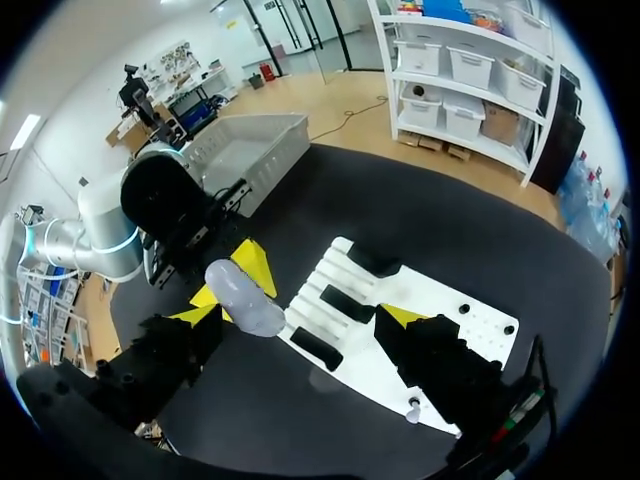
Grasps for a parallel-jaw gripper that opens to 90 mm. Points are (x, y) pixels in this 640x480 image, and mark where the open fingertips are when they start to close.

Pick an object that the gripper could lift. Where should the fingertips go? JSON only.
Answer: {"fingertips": [[309, 362], [330, 333]]}

